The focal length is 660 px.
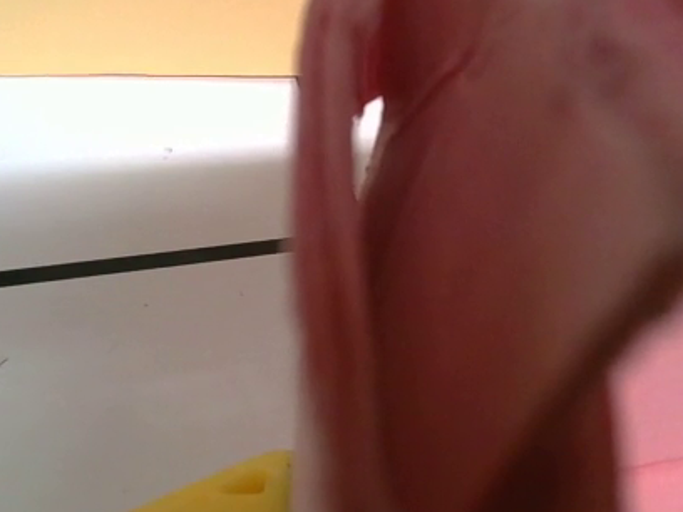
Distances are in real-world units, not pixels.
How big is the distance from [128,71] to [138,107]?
1.2cm

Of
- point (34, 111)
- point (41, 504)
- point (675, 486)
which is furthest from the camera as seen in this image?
point (34, 111)

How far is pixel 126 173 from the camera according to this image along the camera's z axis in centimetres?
15.3

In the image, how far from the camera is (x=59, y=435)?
0.116 metres

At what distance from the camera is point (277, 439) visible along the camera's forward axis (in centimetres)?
12.4

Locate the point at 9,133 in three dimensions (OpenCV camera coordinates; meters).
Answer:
(-0.079, -0.029, 0.153)

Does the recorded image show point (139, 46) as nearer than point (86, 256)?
No

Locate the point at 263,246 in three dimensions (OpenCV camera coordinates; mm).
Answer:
(-18, -2, 149)

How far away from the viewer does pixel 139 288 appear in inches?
5.38

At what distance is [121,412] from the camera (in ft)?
0.397

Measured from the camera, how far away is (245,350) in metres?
0.134

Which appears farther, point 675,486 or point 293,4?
point 293,4

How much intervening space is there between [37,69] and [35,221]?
0.153 feet

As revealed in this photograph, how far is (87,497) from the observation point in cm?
11.1

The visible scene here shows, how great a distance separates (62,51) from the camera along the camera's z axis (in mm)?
160

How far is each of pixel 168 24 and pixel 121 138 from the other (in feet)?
0.101

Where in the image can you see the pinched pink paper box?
[501,260]
